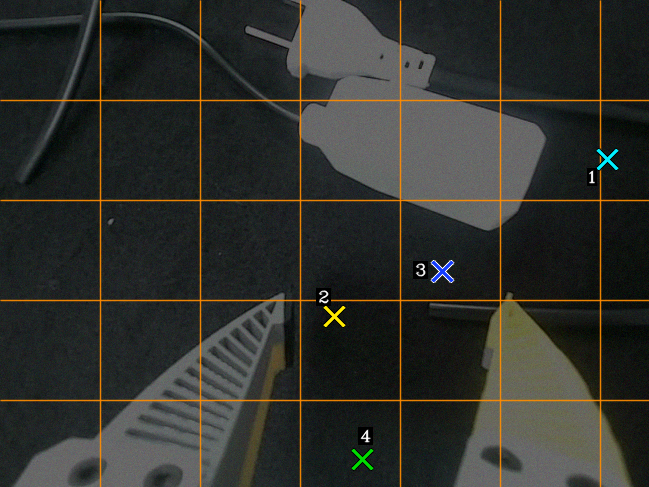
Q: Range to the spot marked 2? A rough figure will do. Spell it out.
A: Sixteen centimetres
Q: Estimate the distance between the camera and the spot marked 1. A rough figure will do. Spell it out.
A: Fourteen centimetres
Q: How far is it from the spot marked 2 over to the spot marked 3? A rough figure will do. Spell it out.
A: Four centimetres
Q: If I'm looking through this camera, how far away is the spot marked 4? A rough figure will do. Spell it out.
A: Fifteen centimetres
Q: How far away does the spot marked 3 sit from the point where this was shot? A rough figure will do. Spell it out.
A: Fifteen centimetres
